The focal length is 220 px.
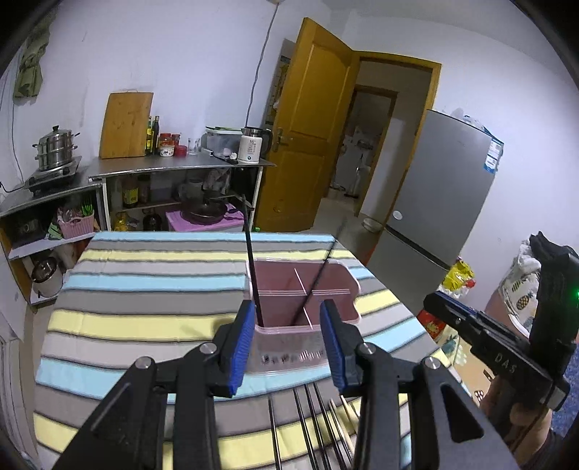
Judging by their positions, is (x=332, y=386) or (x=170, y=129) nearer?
(x=332, y=386)

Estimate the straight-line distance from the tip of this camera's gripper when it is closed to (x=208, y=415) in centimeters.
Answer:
8.6

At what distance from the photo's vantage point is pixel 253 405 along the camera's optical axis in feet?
0.786

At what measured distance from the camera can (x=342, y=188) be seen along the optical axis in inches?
151.68

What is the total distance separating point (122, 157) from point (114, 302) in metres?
1.208

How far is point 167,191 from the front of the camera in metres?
1.343

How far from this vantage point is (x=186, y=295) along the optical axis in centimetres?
37.1

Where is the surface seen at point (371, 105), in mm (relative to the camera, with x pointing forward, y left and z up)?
(2827, -1356, 2282)

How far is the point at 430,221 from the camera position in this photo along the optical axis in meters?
1.033

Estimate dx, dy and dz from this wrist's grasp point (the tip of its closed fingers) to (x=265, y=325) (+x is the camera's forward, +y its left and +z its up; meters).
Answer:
(0.151, 0.028, -0.067)

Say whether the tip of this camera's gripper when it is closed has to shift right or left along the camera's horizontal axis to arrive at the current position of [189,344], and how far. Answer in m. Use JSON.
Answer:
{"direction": "left", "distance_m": 0.146}

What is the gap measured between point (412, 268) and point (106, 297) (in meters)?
1.369

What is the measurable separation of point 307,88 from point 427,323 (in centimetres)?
190.9

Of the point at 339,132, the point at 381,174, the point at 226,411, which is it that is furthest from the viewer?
the point at 381,174

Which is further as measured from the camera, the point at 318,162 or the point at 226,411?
the point at 318,162

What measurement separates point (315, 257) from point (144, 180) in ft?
4.148

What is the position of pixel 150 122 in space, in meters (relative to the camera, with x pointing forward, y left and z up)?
(1.082, 0.889, 0.825)

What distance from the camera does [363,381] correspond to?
6.6cm

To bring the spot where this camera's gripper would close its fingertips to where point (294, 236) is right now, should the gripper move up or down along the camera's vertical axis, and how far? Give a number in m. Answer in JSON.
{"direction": "up", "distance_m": 0.072}

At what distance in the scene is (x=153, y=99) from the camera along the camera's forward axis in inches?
39.82

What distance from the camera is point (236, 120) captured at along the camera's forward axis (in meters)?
1.519

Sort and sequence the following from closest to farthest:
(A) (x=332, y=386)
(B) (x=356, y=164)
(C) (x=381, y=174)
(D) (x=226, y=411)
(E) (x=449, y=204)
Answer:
(D) (x=226, y=411), (A) (x=332, y=386), (E) (x=449, y=204), (C) (x=381, y=174), (B) (x=356, y=164)

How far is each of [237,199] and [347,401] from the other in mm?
1620

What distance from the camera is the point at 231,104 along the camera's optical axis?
55.49 inches

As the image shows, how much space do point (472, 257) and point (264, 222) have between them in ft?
5.724

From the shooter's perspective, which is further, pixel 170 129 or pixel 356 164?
pixel 356 164

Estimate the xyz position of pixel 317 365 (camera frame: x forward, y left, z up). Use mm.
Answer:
(313, -49, -184)
